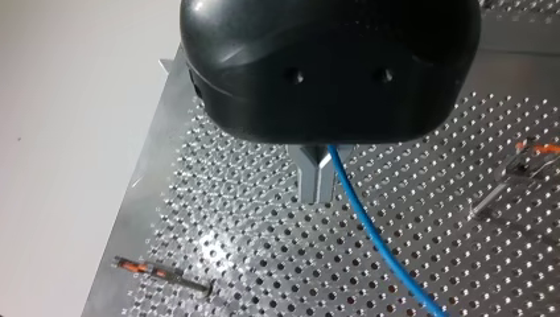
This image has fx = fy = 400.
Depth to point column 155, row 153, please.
That's 20.3 in.
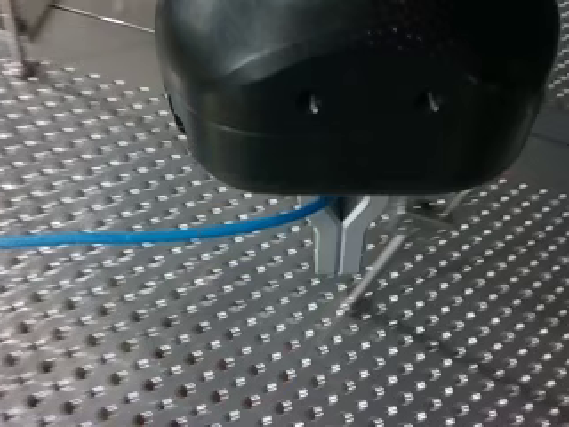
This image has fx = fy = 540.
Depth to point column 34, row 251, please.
That's 13.4 in.
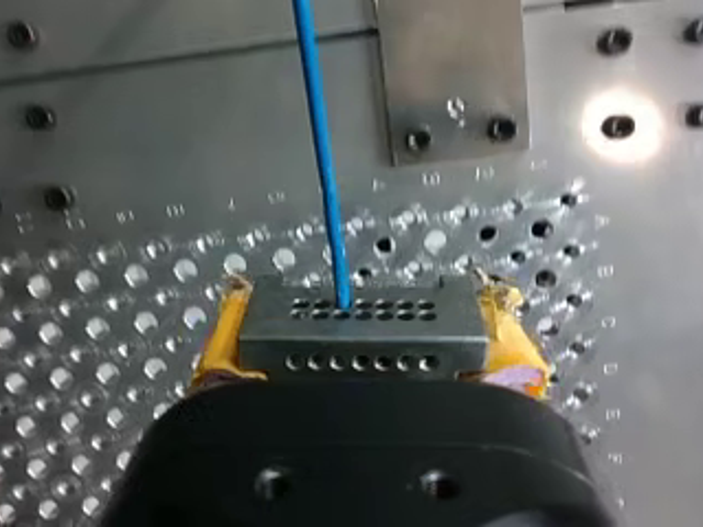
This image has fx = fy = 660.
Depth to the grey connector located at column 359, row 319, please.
That's 4.6 in.
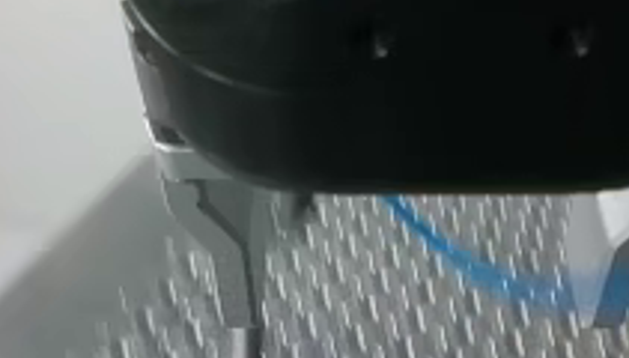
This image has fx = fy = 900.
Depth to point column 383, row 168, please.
That's 3.7 in.
